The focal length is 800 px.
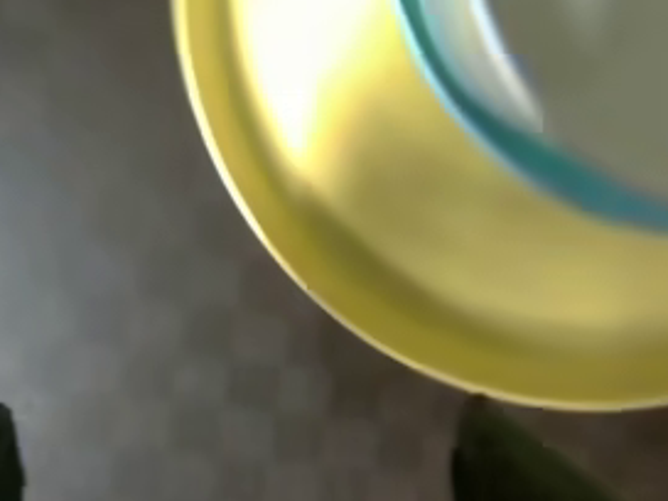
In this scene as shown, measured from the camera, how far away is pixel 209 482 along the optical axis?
19.9 centimetres

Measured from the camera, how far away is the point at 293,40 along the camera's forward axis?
0.181m

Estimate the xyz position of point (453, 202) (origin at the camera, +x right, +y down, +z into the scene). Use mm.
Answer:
(27, -12, 194)

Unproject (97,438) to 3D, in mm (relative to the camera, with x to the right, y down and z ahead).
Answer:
(-58, 46, 193)

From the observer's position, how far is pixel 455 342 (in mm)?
192

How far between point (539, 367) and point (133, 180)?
10.4 centimetres

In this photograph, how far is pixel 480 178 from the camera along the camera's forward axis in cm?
19.4

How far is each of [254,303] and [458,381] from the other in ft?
0.163

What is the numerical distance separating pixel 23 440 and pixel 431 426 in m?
0.100

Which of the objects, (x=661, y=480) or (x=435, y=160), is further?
(x=661, y=480)

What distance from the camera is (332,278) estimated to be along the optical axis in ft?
0.598

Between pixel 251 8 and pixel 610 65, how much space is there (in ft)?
0.279

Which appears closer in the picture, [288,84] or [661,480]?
[288,84]

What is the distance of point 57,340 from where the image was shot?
0.614ft

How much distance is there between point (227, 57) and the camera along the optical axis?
175 millimetres

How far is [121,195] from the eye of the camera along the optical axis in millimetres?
184

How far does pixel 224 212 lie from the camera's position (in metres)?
0.188

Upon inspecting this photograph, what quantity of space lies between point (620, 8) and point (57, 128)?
0.397ft

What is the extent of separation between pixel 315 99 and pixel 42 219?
0.070 m

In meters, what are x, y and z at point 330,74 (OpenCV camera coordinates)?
(-0.001, -0.041, 0.184)

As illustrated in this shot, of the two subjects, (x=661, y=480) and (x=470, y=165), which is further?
(x=661, y=480)
